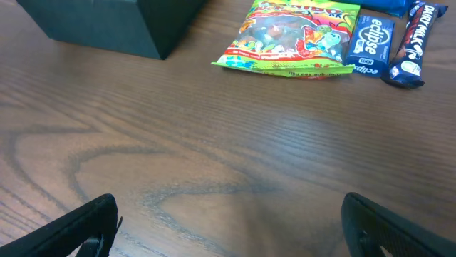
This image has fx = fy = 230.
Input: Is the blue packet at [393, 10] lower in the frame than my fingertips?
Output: no
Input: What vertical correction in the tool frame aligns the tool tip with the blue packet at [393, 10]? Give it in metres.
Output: up by 0.09 metres
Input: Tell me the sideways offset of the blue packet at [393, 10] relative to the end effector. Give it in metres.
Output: right by 0.21 metres
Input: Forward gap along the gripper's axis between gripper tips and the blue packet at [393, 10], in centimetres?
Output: 25 centimetres
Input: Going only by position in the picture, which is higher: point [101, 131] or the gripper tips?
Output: point [101, 131]
